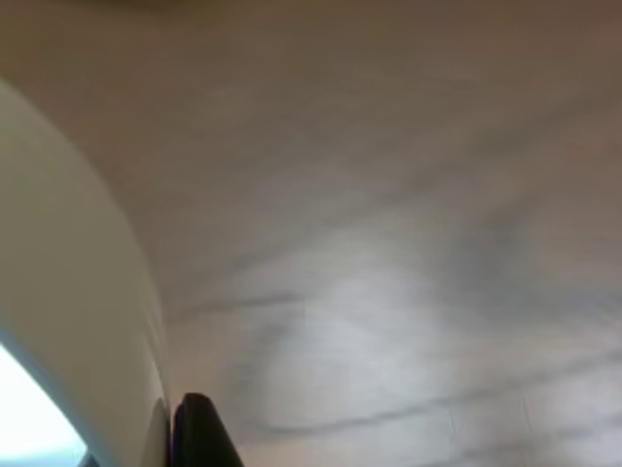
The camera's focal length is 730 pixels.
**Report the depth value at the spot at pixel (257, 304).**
It's about 24 centimeters away.

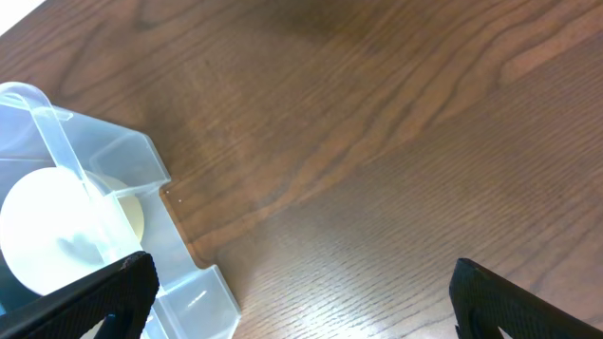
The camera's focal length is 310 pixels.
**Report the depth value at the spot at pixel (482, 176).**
It's about 29 centimeters away.

